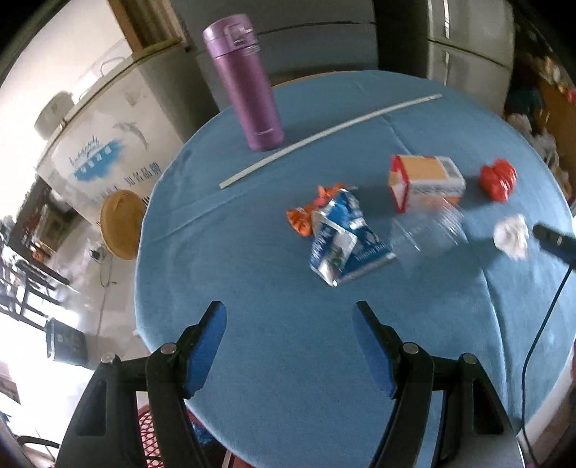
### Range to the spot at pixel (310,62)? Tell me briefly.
Roughly 51.5 cm from the viewpoint.

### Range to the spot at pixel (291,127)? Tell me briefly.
Roughly 35.4 cm from the viewpoint.

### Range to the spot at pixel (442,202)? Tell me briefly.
Roughly 20.5 cm from the viewpoint.

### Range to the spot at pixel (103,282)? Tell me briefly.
Roughly 110.4 cm from the viewpoint.

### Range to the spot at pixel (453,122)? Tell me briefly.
Roughly 30.0 cm from the viewpoint.

